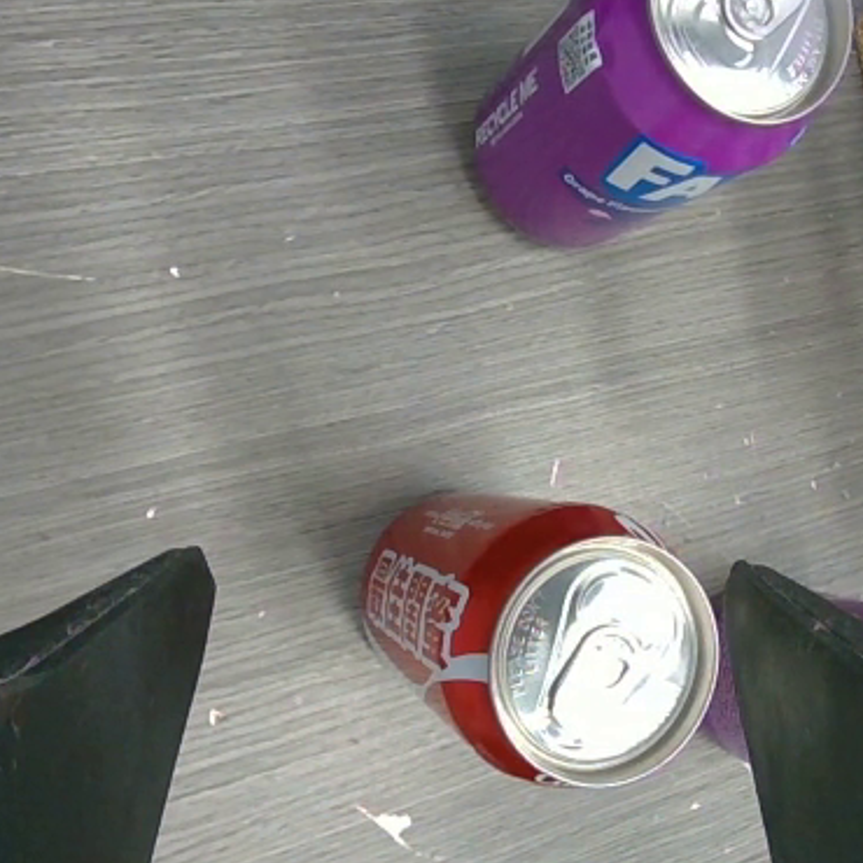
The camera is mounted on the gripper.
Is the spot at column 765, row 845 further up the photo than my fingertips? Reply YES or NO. NO.
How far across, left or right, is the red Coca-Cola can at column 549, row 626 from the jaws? 1.7 cm right.
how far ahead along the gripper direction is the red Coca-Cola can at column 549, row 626 1.4 cm.
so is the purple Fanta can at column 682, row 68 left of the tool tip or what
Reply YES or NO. NO.
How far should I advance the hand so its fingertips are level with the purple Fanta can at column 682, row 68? 11.5 cm.
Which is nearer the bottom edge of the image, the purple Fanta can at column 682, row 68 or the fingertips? The fingertips.
